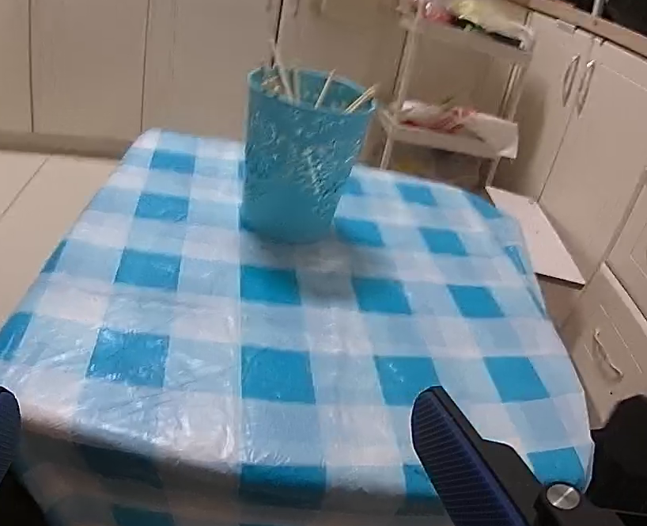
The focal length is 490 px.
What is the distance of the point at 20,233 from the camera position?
3.404ft

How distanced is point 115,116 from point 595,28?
140.3cm

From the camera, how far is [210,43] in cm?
125.0

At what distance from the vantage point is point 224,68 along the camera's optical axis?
1.299 metres

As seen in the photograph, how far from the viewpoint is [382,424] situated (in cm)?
33.8

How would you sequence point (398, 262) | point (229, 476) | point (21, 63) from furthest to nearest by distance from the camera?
point (21, 63)
point (398, 262)
point (229, 476)

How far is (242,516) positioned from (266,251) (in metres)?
0.267

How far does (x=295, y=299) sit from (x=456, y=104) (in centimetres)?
112.3

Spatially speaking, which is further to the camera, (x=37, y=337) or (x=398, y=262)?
(x=398, y=262)

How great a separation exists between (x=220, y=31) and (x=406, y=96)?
554 mm

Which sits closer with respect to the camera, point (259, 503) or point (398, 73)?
point (259, 503)

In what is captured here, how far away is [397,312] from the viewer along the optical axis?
1.482 feet

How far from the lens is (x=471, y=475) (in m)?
0.092

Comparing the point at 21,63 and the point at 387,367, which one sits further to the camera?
the point at 21,63

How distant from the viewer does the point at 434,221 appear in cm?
62.8

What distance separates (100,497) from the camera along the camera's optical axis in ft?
0.938

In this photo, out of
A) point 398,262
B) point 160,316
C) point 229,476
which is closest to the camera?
point 229,476

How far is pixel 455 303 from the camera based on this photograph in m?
0.482

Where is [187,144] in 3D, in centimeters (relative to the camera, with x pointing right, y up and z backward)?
(-18.5, 16.5, -64.4)

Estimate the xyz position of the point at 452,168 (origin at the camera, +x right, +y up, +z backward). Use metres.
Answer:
(0.376, 0.262, -1.341)

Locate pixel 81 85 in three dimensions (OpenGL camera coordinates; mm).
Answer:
(-707, 543, -1263)

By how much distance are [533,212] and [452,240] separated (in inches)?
30.28

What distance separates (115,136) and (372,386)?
1.321 m
